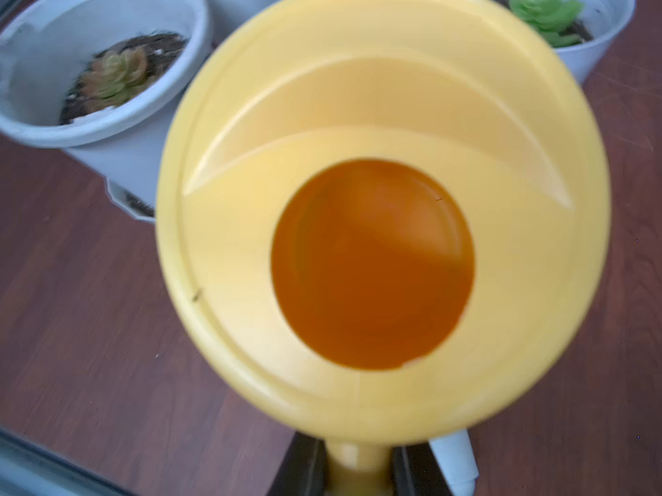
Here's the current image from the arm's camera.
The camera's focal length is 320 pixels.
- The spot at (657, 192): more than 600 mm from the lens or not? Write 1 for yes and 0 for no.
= 0
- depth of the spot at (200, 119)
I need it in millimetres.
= 65
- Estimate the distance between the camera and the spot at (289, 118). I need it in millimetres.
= 61
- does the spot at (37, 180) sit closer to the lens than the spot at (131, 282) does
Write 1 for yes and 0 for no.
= 0
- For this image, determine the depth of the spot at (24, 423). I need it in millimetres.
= 298
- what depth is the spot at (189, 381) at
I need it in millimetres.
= 288
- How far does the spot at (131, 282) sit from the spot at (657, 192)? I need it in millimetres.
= 525
